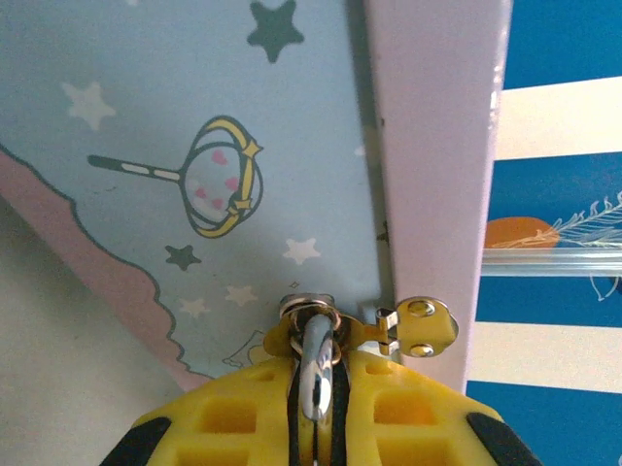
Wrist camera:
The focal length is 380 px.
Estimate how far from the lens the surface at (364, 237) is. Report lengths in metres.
0.07
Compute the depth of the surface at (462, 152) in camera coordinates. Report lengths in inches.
2
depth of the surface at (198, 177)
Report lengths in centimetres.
7
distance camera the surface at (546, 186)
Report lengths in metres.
0.60
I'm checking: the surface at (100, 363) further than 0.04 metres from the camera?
yes
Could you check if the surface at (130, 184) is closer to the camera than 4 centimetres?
no
